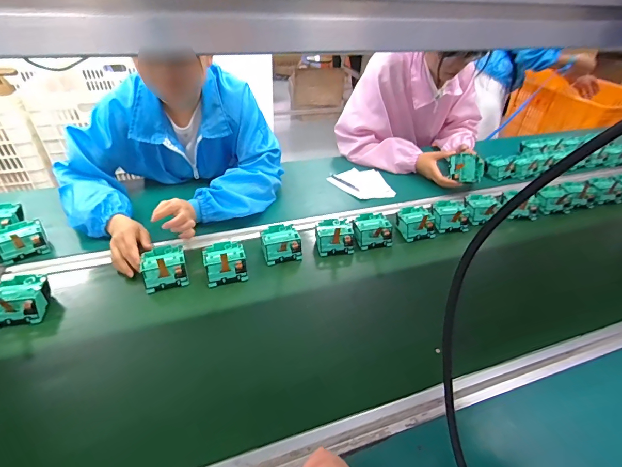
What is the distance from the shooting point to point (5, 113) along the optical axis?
1224mm

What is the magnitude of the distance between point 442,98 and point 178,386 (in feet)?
3.28

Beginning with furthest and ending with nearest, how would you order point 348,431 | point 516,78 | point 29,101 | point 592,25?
point 516,78 > point 29,101 > point 348,431 > point 592,25

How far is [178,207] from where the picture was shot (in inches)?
26.50

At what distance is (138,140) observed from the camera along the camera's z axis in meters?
0.79

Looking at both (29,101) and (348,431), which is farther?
(29,101)

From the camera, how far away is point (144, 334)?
57.5 centimetres

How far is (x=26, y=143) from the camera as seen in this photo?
1.29 m

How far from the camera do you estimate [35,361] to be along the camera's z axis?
506 millimetres

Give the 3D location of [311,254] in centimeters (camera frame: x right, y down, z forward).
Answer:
(0.0, 4.4, 71.0)

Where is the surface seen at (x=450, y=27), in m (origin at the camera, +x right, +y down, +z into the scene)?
(0.080, -0.117, 0.197)

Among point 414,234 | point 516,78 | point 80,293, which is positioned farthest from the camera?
point 516,78

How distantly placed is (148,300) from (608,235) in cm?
106.6

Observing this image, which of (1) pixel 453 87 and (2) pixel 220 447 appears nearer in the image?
(2) pixel 220 447

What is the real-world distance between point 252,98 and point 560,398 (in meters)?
0.82

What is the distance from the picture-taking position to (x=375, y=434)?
0.44 meters

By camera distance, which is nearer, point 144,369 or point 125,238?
point 144,369

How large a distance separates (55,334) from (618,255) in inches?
47.82

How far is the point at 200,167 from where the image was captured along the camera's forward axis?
2.820 ft

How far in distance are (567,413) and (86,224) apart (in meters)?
0.88

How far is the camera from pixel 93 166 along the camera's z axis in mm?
752

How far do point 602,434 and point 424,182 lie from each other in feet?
2.03

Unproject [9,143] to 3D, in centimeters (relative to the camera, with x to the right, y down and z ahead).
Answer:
(-110.8, -32.9, 127.5)
